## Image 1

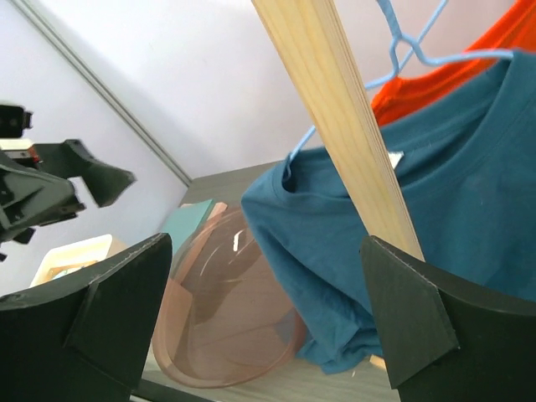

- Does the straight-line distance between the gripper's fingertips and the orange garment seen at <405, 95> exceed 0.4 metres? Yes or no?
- no
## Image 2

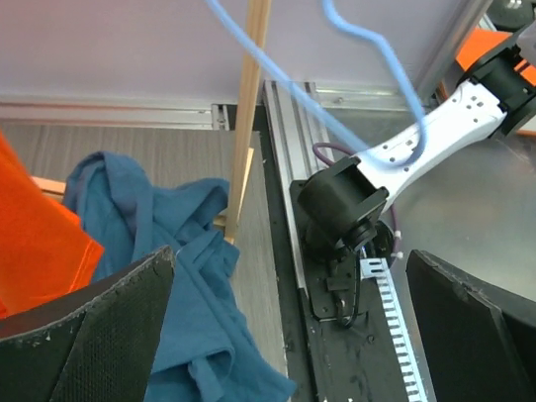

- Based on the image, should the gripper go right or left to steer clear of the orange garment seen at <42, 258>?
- right
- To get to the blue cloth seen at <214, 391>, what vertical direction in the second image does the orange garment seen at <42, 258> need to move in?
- down
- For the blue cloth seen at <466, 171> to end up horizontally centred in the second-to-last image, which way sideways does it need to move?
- left
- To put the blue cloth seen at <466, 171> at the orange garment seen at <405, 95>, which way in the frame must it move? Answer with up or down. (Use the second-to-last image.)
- up
